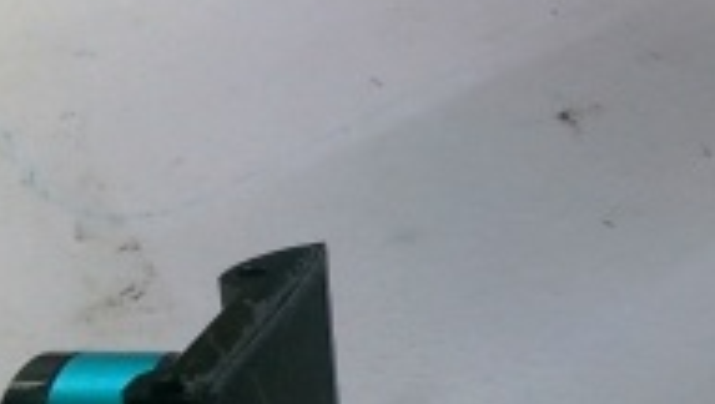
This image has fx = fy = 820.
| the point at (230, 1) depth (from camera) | 0.311 m |
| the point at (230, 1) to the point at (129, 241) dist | 0.128 m |
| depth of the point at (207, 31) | 0.295 m |
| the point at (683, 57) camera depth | 0.245 m |
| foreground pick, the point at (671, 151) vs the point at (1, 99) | The point at (671, 151) |
